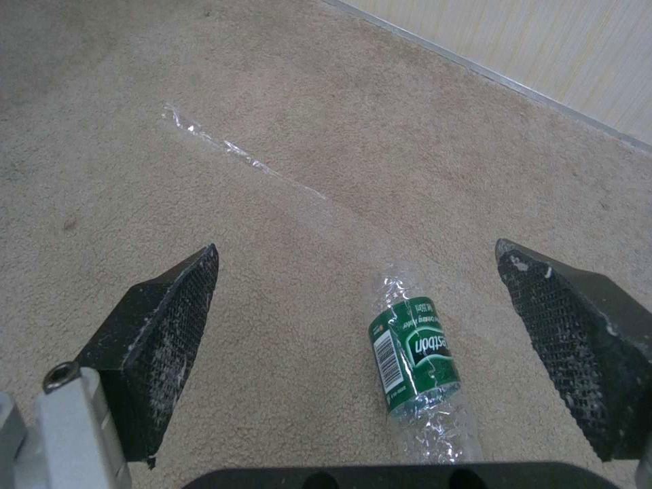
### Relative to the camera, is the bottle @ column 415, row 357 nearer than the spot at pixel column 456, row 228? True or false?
True.

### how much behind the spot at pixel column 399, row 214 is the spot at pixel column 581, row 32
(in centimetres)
15.7 cm.

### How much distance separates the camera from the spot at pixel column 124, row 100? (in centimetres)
38.2 cm.

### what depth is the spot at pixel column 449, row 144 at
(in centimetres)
45.8 cm.

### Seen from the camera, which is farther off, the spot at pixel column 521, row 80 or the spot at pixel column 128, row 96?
The spot at pixel column 521, row 80.

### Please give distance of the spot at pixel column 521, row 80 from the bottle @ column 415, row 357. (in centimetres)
53.8 cm.

